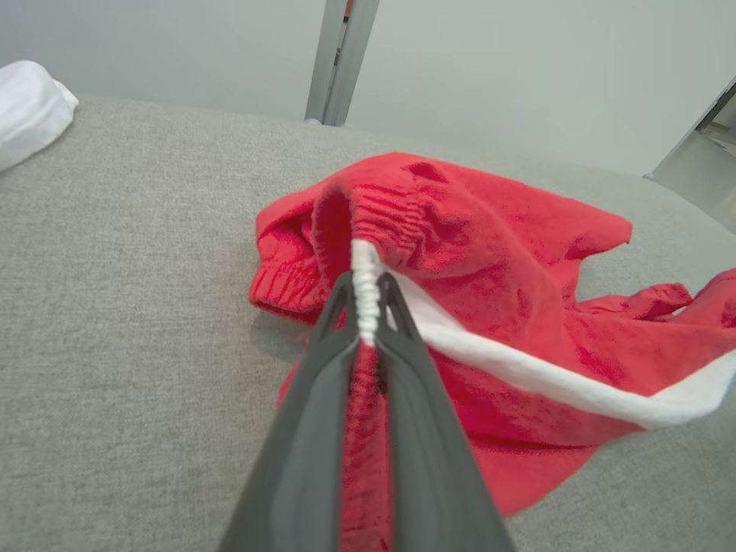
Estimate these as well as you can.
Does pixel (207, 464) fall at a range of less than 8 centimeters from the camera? no
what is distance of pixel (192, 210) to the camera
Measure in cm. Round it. around 21 centimeters
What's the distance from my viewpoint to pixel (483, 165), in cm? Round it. around 39 centimeters
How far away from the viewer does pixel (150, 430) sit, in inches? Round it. around 5 inches
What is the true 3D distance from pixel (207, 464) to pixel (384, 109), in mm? around 661 millimeters
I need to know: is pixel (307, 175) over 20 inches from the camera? no
